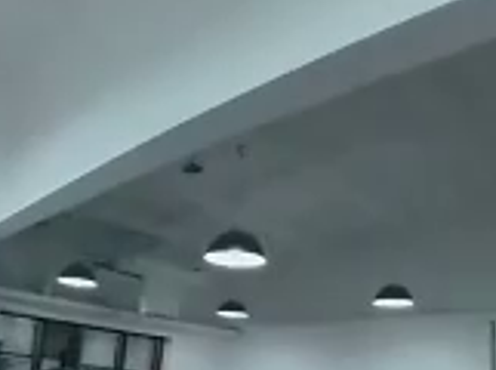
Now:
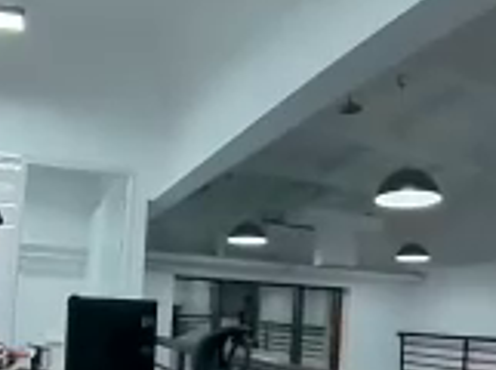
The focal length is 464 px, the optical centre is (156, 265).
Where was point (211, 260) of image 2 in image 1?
[37, 298]
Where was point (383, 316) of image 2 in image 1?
[200, 367]
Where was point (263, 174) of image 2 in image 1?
[100, 218]
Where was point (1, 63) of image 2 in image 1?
out of view
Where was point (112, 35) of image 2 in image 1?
out of view
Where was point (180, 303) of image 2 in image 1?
[1, 340]
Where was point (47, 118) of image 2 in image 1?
out of view
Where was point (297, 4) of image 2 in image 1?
[161, 59]
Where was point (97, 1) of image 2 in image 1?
out of view
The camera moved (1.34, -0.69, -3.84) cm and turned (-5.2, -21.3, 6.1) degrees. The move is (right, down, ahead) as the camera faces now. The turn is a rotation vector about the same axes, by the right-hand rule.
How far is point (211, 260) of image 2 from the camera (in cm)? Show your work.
Same point in image 1: (37, 298)
Lens distortion: small
Corrected for the turn = (37, 298) rotated by (5.2, 21.3, -6.1) degrees = (214, 258)
Parallax in x = 214 - 211 = 3 px, too small to triangulate
Depth: about 602.8 cm
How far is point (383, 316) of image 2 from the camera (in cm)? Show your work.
Same point in image 1: (200, 367)
Lens distortion: too large to triangulate
Depth: about 650.1 cm
